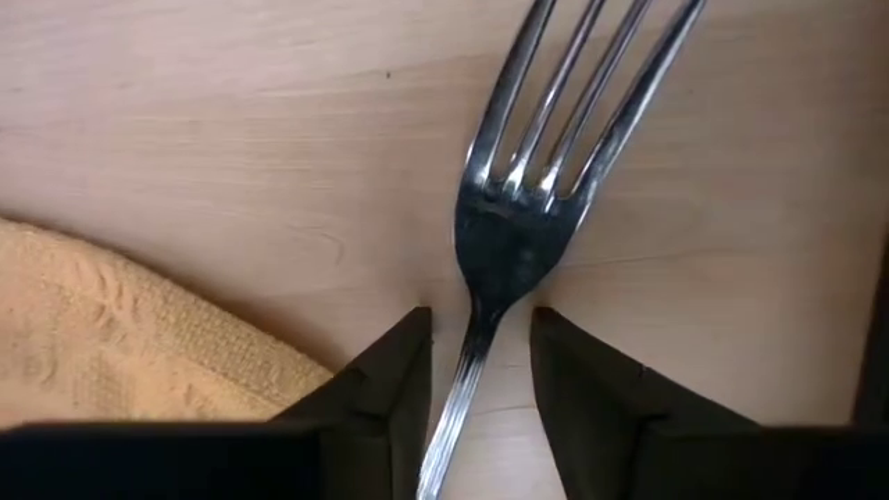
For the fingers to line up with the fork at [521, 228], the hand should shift 0.5 cm right.
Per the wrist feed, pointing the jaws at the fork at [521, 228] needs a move up.
